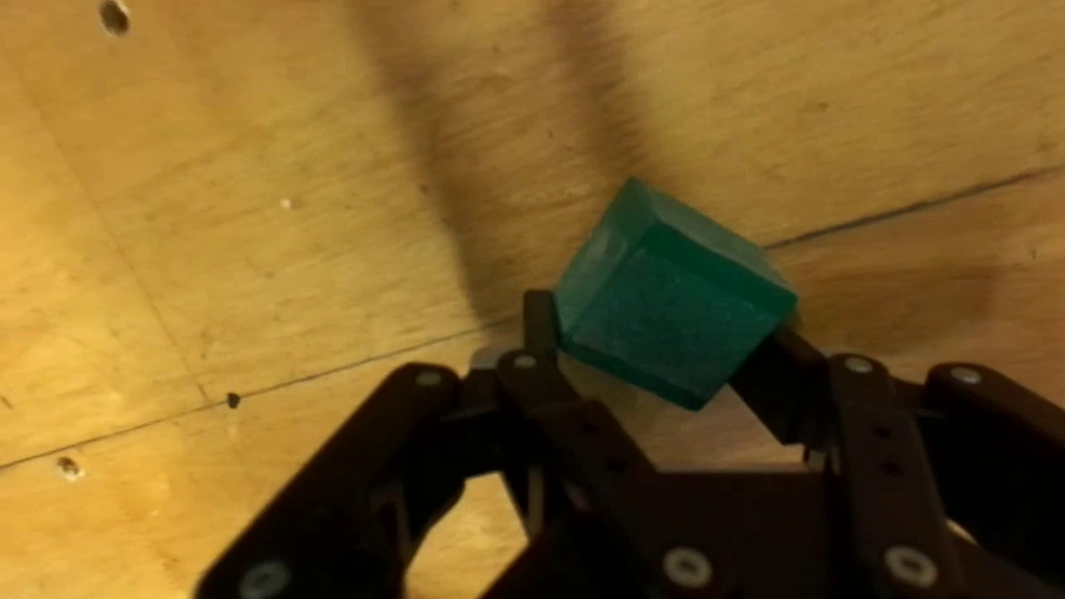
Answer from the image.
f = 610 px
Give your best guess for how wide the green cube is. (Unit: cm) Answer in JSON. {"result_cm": 5.1}
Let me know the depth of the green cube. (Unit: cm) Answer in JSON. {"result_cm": 13.8}
